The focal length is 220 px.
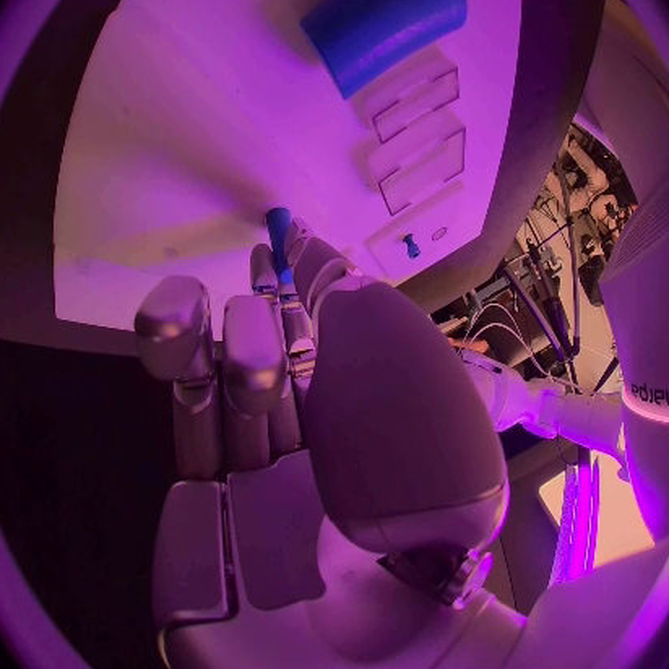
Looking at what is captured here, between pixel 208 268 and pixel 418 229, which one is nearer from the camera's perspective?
pixel 208 268

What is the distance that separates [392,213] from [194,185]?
137 millimetres

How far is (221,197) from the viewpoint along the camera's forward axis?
111mm

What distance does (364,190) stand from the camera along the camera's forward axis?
0.15m

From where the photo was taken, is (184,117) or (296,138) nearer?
(184,117)

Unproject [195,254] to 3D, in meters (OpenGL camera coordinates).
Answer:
(-0.103, 0.046, -0.138)

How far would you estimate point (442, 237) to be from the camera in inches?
9.94

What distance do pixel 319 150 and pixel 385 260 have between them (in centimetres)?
15.9

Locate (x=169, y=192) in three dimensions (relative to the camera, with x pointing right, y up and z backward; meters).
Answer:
(-0.093, 0.062, -0.091)

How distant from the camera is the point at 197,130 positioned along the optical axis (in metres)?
0.07

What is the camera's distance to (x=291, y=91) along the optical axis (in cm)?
7.7

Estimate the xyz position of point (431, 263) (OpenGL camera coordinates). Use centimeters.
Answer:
(15.6, 9.0, -32.4)

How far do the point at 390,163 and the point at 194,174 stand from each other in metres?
0.12

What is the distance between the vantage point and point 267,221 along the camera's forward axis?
0.443ft

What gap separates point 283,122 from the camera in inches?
3.54

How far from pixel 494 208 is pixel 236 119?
33.0 centimetres

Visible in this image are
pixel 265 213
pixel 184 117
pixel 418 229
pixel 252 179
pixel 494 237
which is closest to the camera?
pixel 184 117

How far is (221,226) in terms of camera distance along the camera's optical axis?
0.13 m

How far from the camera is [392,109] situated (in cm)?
9.0

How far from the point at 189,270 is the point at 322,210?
4.38 inches

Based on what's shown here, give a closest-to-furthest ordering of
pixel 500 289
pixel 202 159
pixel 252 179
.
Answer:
pixel 202 159, pixel 252 179, pixel 500 289

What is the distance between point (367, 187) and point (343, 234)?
4.6 cm
